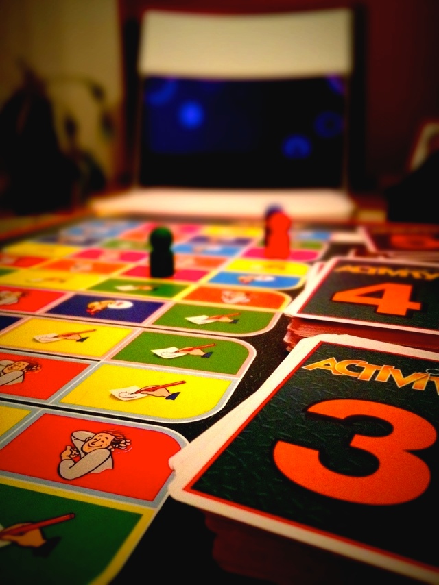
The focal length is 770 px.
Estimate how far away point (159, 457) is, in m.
0.239
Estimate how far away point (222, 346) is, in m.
0.301
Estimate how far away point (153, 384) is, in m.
0.274
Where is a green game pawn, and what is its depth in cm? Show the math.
Pixel: (161, 253)
Endpoints: (160, 227), (161, 277)
Apparent span = √((161 − 160)² + (277 − 227)²) = 50 px
Real span ≈ 2.5 cm
Distance from the camera = focal length × real span ÷ apparent span = 770 × 2.5 ÷ 50 = 38.5 cm
